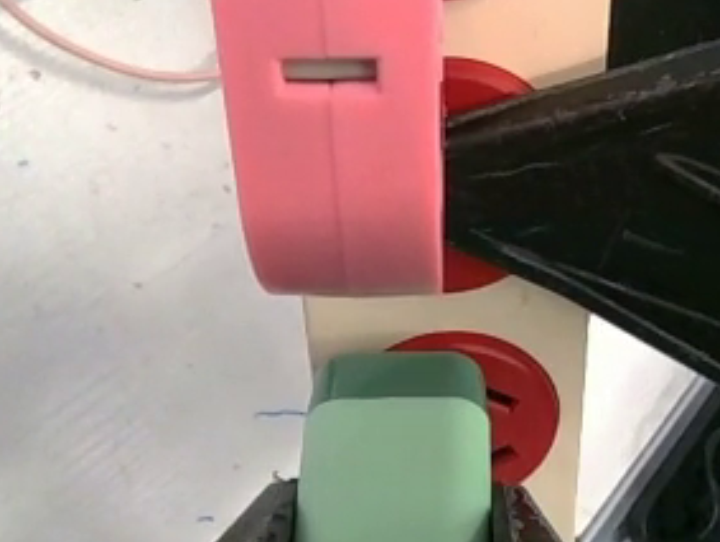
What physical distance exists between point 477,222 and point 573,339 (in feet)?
0.101

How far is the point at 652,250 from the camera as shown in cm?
13.5

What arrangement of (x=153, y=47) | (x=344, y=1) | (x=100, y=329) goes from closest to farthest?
1. (x=344, y=1)
2. (x=100, y=329)
3. (x=153, y=47)

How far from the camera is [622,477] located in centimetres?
44.2

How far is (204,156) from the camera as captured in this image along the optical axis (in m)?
0.333

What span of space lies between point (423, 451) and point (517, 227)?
0.110 ft

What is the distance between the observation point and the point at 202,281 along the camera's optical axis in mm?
328

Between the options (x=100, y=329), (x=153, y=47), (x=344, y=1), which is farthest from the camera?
(x=153, y=47)

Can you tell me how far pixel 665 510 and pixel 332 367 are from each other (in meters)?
0.335

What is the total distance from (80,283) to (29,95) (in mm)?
56

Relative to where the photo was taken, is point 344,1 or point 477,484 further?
point 477,484

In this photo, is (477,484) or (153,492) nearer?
(477,484)

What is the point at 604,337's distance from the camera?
0.443 metres

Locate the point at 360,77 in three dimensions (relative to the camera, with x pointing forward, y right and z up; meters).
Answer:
(0.103, 0.000, 0.020)

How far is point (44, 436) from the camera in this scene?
29.1 centimetres

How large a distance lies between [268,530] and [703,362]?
0.217ft

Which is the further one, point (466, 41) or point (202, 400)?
point (202, 400)

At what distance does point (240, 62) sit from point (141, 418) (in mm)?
223

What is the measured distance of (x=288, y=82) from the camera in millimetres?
104

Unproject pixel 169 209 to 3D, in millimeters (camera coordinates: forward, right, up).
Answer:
(323, -60, 19)

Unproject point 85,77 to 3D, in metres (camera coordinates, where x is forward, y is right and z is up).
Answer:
(0.313, -0.082, 0.058)

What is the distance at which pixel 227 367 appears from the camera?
1.078 feet

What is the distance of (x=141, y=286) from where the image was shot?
12.39 inches
